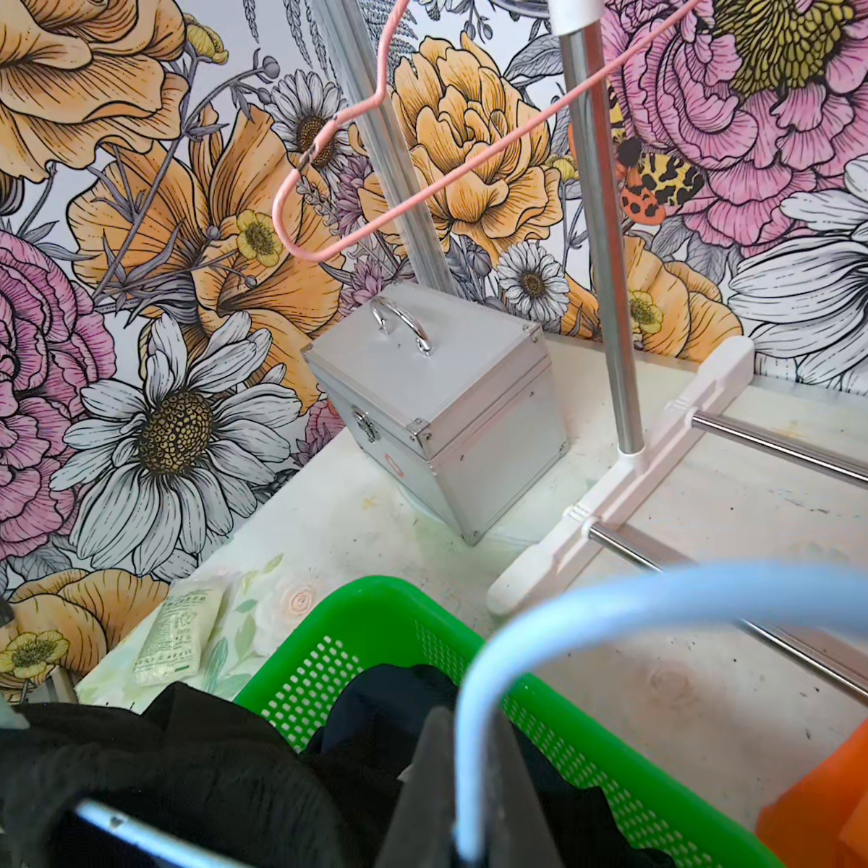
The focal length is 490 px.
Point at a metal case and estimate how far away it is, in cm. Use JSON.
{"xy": [434, 372], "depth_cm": 45.5}
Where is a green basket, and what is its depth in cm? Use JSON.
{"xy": [376, 622], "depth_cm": 41.3}
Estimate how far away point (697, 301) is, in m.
0.554
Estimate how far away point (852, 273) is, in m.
0.436
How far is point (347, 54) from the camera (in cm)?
61.3
